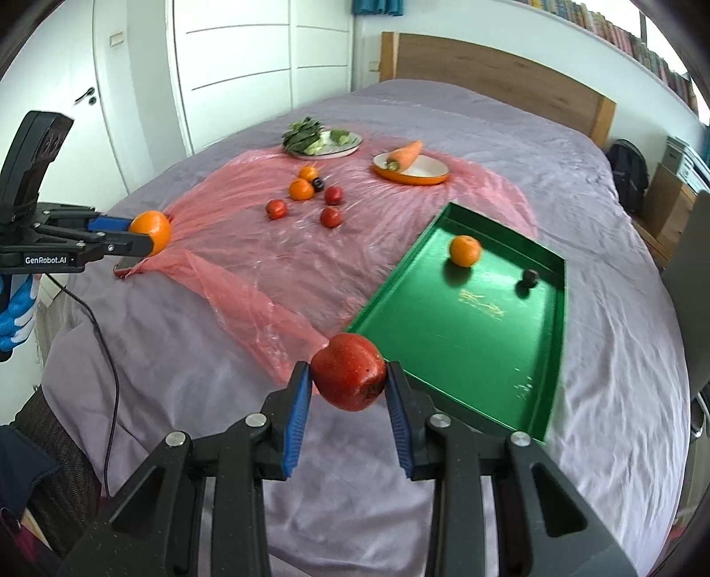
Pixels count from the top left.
Prompt: What's the difference between how far the spot at pixel (317, 454) is and how far the red apple seen at (349, 378) is from the camera? I need it in inches. Tell me briefly.
Response: 3.9 inches.

Prompt: Farther one, the green tray seen at (550, 391) or the spot at pixel (552, 132)? Answer in a sentence.
Response: It's the spot at pixel (552, 132).

Prompt: Estimate the distance between the camera and the spot at pixel (235, 281). I need it in inches. Tell me briefly.
Response: About 12.3 inches.

Prompt: Next: depth of the spot at pixel (280, 106) minus depth of the spot at pixel (173, 322). I need it in inches. Tell me briefly.
Response: 37.4 inches behind.

Prompt: whats closer to the camera the spot at pixel (341, 392) or the spot at pixel (555, 159)
Answer in a sentence.
Response: The spot at pixel (341, 392) is closer.

Prompt: Between the spot at pixel (552, 132) and the red apple seen at (349, 378), how far is it? I need it in inches. Answer in a sentence.
Response: They're about 59.8 inches apart.

Prompt: How far do you reckon the green tray seen at (550, 391) is from the spot at pixel (555, 159)? I need it in inches. Tell me briefly.
Response: 42.1 inches

